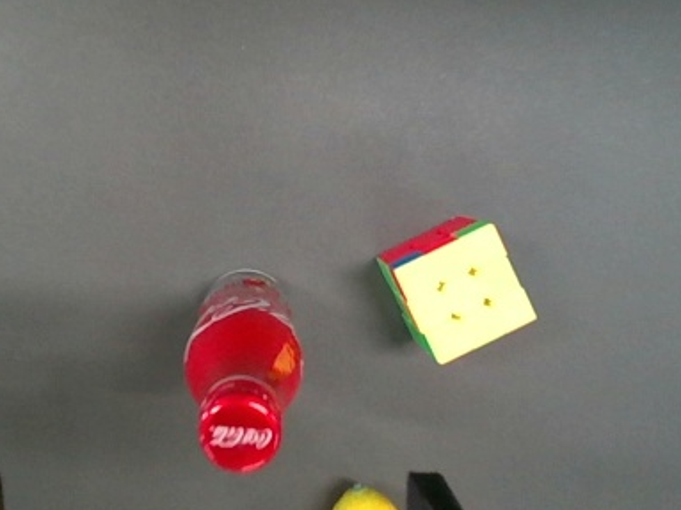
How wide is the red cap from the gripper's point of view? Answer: About 2.7 cm.
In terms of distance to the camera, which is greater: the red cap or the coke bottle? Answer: The coke bottle.
